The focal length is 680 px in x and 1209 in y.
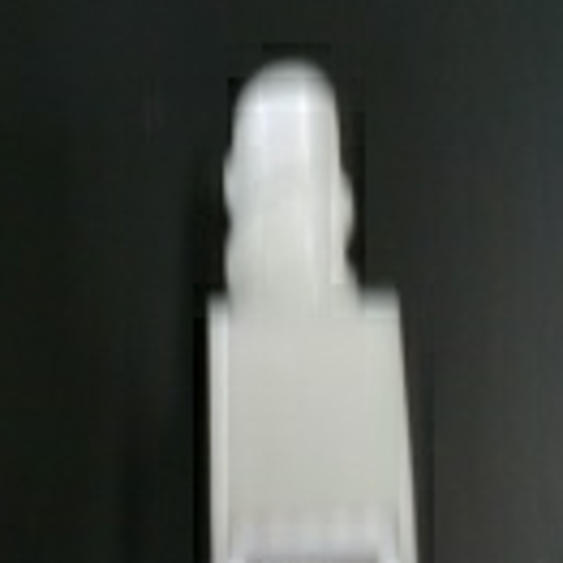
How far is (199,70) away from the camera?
0.150 m

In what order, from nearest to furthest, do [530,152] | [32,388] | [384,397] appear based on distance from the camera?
[384,397]
[32,388]
[530,152]

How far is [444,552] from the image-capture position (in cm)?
13.3

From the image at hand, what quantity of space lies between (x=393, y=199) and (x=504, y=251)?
0.024 metres

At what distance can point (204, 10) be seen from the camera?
15.3 cm

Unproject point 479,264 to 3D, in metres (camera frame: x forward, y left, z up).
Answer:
(0.147, -0.041, 0.002)

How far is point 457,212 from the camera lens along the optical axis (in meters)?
0.149

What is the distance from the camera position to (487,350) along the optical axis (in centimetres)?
14.3

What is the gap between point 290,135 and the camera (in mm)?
122

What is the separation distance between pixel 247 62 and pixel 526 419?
72 mm

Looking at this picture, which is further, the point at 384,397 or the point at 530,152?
the point at 530,152

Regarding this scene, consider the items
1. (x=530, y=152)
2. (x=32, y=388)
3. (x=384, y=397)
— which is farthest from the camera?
(x=530, y=152)

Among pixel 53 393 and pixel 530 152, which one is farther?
pixel 530 152

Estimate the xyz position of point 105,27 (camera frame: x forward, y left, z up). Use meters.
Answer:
(0.150, 0.040, 0.032)

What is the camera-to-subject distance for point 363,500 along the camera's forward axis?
0.102 meters

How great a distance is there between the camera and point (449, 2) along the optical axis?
16.0 cm

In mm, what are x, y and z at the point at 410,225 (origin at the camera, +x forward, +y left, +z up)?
(147, -27, 7)

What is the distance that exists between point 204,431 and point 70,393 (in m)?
0.027

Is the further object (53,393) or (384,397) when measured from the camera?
(53,393)

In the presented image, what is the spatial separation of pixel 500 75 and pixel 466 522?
0.059 metres

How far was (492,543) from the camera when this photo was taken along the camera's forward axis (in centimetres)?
13.4

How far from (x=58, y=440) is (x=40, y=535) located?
1.0 cm
